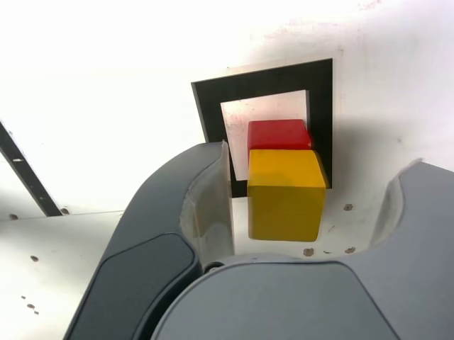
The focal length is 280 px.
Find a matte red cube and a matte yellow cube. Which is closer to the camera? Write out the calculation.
Matte red cube: pixel (286, 134), depth ≈ 18.5 cm
Matte yellow cube: pixel (284, 176), depth ≈ 14.2 cm
Compare the depths: 14.2 < 18.5
Closer: matte yellow cube
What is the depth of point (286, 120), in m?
0.206
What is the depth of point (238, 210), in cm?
25.8
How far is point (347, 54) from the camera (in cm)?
17.9
